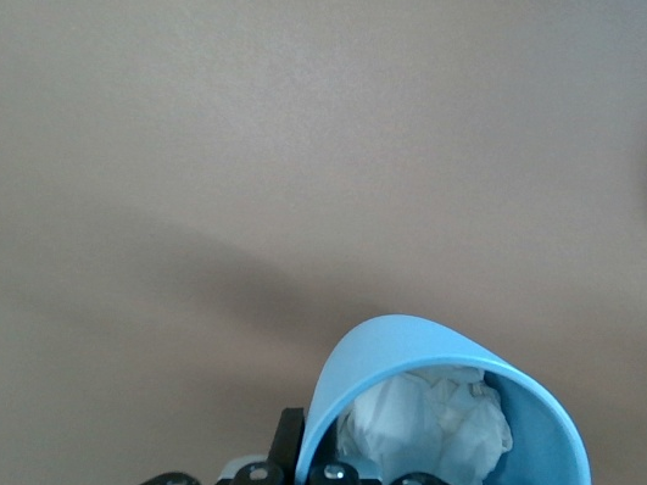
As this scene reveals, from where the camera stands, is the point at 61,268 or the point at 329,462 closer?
the point at 329,462

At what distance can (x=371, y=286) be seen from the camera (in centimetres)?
30.3

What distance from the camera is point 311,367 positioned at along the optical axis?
30.8 cm

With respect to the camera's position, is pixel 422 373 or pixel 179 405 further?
pixel 179 405

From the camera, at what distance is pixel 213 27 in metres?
0.285

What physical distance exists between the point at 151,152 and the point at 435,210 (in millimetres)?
179

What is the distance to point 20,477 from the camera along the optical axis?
12.39 inches

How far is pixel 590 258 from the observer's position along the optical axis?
0.990ft

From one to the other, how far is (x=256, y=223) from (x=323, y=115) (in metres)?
0.078

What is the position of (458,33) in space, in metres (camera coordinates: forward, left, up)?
(0.286, -0.082, 0.126)

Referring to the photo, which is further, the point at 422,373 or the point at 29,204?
the point at 29,204

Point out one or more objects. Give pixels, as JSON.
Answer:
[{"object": "blue cup", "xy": [397, 343]}]

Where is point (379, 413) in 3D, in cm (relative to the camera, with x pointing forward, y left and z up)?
(16.5, -2.0, -6.1)

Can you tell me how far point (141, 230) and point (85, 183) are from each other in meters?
0.044

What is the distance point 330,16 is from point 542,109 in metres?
0.142

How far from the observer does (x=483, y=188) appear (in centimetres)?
29.6

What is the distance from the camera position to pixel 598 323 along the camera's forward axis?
30.7 cm

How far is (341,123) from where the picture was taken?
0.292 metres
